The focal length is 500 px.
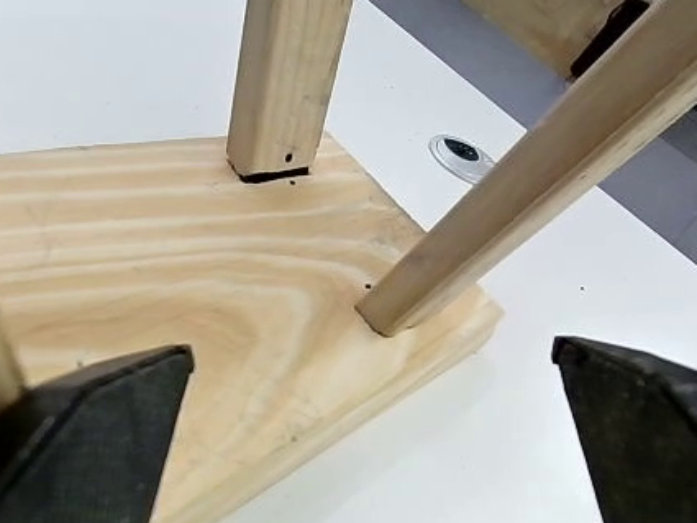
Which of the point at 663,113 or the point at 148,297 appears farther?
the point at 148,297

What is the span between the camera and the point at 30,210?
0.176 meters

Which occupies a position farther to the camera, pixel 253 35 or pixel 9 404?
pixel 253 35

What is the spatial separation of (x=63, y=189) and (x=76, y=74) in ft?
0.372

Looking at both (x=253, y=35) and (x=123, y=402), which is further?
(x=253, y=35)

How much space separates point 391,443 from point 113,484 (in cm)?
11.7

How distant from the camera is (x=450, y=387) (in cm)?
19.8

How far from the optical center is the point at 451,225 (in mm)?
152

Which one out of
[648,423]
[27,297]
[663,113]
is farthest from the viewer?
[27,297]

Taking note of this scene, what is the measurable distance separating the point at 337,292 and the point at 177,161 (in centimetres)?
8.8

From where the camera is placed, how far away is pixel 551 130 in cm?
12.4

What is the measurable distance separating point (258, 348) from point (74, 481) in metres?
0.101

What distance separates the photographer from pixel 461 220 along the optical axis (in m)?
0.149

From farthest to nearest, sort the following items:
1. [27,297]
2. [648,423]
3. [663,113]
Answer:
[27,297]
[663,113]
[648,423]

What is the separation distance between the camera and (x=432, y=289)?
0.165 metres

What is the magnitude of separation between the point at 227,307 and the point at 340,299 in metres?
0.042

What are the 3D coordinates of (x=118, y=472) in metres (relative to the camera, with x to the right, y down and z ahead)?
(-0.033, 0.031, 0.073)

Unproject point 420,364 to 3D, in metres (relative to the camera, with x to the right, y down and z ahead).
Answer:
(0.027, 0.039, 0.180)

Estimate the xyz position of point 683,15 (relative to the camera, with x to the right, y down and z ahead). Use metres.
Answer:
(0.066, -0.049, 0.098)

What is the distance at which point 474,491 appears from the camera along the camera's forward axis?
0.167 metres

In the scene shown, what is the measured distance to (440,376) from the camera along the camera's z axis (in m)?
0.201

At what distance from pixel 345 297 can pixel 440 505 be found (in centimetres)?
8.1

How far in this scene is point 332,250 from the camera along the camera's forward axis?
0.207 meters
